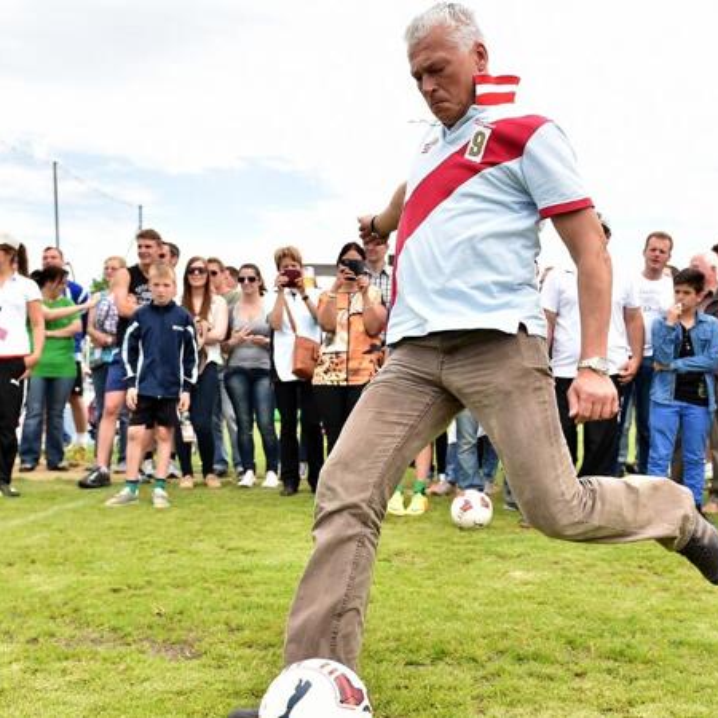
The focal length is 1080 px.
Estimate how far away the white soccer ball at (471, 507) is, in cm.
783.6
